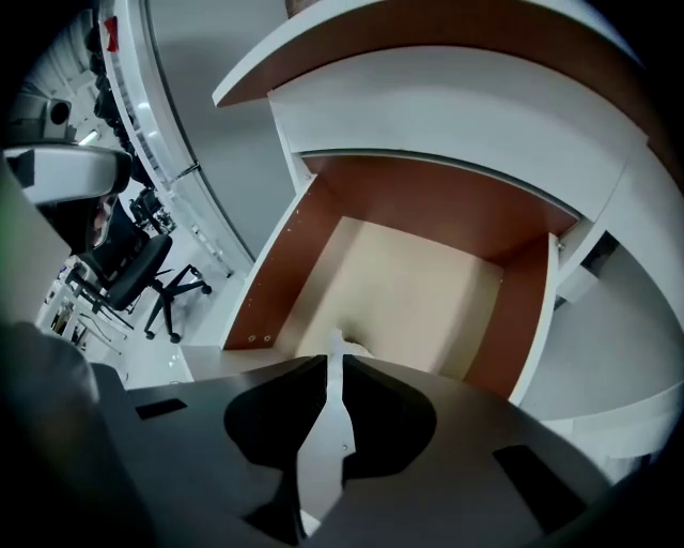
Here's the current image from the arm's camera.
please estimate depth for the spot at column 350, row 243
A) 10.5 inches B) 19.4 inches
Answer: A
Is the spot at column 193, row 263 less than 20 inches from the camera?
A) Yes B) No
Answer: B
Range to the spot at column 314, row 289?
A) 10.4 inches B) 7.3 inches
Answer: A
